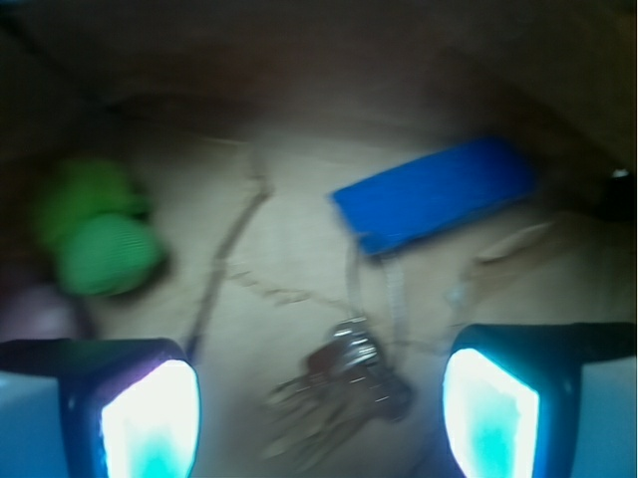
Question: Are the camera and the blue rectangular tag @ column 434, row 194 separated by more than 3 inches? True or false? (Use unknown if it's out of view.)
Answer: true

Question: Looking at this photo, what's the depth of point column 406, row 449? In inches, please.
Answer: 4.8 inches

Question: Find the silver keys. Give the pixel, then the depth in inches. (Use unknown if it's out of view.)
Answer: column 339, row 382, 5.0 inches

